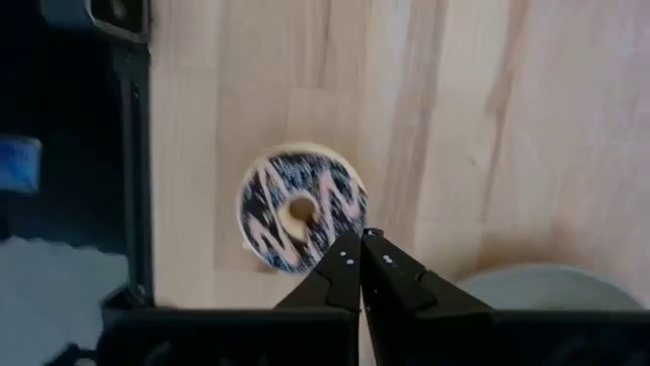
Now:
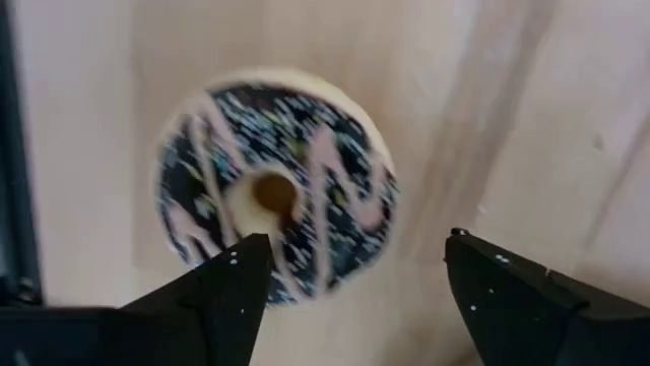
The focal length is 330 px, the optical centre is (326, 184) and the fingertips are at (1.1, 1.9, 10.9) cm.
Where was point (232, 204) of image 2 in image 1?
[280, 214]
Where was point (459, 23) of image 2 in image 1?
[388, 108]
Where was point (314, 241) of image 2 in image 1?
[326, 228]
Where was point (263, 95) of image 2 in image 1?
[294, 156]
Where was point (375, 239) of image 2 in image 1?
[358, 223]
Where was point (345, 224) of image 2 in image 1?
[341, 217]
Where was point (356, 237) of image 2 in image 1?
[348, 223]
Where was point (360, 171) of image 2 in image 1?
[346, 189]
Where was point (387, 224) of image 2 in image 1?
[363, 214]
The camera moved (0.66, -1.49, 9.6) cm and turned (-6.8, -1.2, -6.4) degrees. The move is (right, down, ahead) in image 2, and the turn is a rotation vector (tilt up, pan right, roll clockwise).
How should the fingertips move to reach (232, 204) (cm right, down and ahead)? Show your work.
Match in image 1: (280, 214)
Lens distortion: small
With the camera's turn undone = (280, 214) rotated by (6.8, 1.2, 6.4) degrees = (286, 170)
Shift in x = 286 - 232 = 54 px
Pixels from centre = 286 - 326 = -40 px
Depth = (focal length * move right - pixels from centre * move ahead) / shift = (330 * 0.66 - (-40) * 9.6) / 54 = (217.8 - (-384)) / 54 = 601.8 / 54 = 11.1 cm
Right of the camera = (x - centre x) * depth / focal length = (232 - 326) * 11.1 / 330 = -3.2 cm
Down from the camera = (y - centre y) * depth / focal length = (204 - 184) * 11.1 / 330 = 0.7 cm
Offset = (right, down, depth) - fingertips = (-3.2, 0.7, 11.1) - (1.1, 1.9, 10.9) = (-4.3, -1.2, 0.2) cm
Would the fingertips close on that exact spot? maybe
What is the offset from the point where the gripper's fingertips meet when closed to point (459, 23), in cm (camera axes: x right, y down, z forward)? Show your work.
Match in image 1: (388, 108)
Lens distortion: small
With the camera's turn undone = (388, 108) rotated by (6.8, 1.2, 6.4) degrees = (408, 73)
Shift in x = 408 - 459 = -51 px
Pixels from centre = 408 - 326 = 82 px
Depth = (focal length * move right - pixels from centre * move ahead) / shift = (330 * 0.66 - 82 * 9.6) / (-51) = (217.8 - 787.2) / (-51) = -569.4 / (-51) = 11.2 cm
Right of the camera = (x - centre x) * depth / focal length = (459 - 326) * 11.2 / 330 = 4.5 cm
Down from the camera = (y - centre y) * depth / focal length = (23 - 184) * 11.2 / 330 = -5.5 cm
Offset = (right, down, depth) - fingertips = (4.5, -5.5, 11.2) - (1.1, 1.9, 10.9) = (3.4, -7.4, 0.3) cm
Would the fingertips close on that exact spot? no
